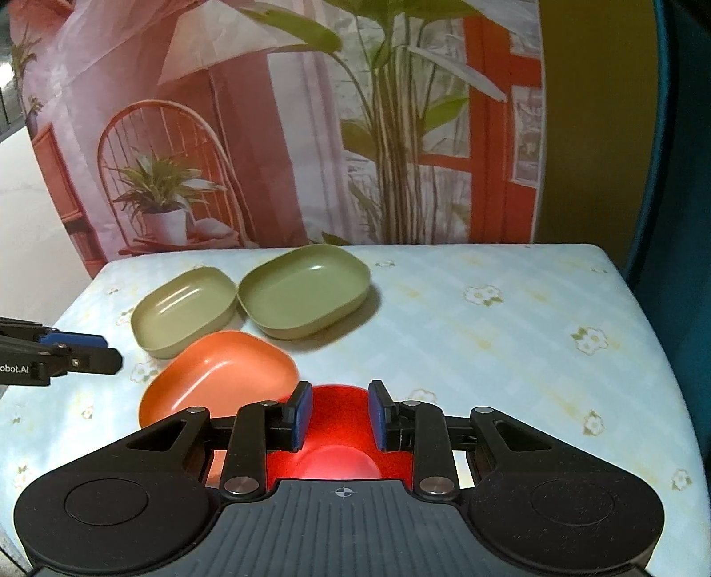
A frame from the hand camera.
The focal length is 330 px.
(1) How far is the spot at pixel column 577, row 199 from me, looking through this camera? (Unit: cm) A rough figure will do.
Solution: Maybe 40 centimeters.
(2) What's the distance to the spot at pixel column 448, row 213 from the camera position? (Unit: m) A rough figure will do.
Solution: Approximately 0.47 meters.
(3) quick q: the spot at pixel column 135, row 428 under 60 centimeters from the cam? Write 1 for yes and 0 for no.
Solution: 1
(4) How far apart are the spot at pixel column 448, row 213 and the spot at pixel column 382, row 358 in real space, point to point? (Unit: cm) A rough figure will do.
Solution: About 28 centimeters, straight-line.
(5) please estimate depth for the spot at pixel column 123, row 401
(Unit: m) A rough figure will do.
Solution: The camera is 0.32 meters from the spot at pixel column 123, row 401.
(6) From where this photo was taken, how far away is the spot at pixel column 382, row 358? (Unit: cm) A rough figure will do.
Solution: Roughly 32 centimeters.
